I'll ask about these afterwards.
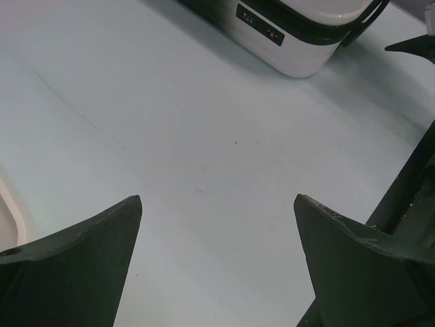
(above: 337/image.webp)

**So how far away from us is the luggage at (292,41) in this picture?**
43.1 centimeters.

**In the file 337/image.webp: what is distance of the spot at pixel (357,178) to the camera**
Approximately 46.8 centimeters.

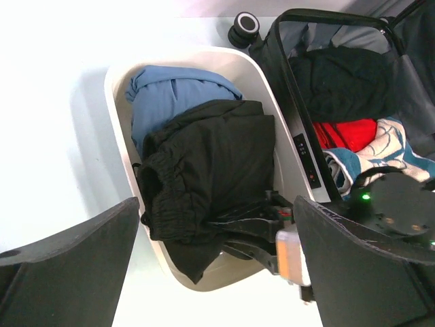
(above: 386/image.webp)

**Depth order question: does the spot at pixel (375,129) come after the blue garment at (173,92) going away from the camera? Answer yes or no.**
Yes.

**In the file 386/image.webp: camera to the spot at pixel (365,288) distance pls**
The depth is 7.7 centimeters.

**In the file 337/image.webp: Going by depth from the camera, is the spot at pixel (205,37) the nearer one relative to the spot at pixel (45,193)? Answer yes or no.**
No.

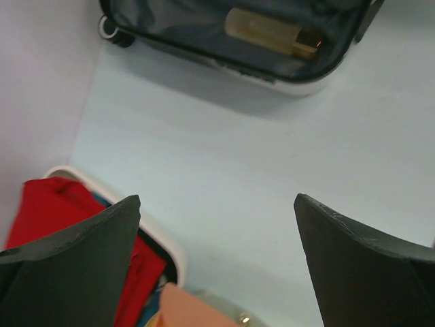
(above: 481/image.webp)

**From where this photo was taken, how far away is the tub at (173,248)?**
Depth: 45.0 centimeters.

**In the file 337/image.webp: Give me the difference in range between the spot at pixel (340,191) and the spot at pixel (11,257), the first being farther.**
Just about 38.9 centimeters.

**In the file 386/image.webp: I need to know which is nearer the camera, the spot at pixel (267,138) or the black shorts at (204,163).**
Pretty sure it's the black shorts at (204,163).

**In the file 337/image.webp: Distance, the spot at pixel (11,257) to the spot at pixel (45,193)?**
Looks like 40.0 centimeters.

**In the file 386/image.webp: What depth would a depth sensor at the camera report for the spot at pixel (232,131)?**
About 38.4 centimeters.

